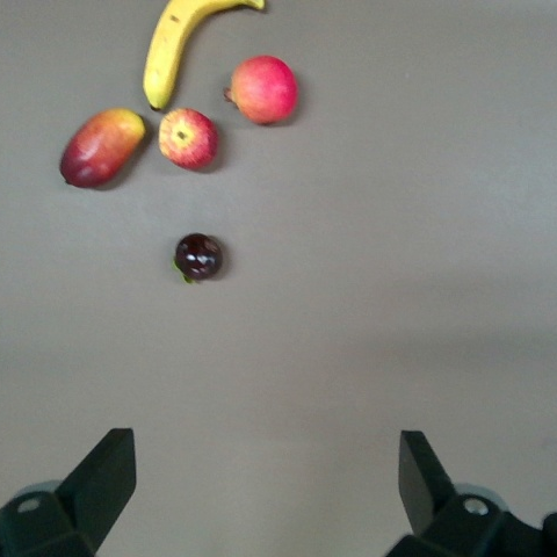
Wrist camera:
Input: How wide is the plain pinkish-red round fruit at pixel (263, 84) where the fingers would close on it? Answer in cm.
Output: 7.9
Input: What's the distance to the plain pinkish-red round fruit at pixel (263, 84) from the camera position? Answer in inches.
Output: 20.0
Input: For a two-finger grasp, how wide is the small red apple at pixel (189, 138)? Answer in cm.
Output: 6.7
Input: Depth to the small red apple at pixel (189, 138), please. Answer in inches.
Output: 20.6
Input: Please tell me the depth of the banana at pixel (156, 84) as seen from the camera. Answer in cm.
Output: 55.0
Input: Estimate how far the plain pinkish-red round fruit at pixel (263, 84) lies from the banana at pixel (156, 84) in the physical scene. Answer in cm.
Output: 14.4
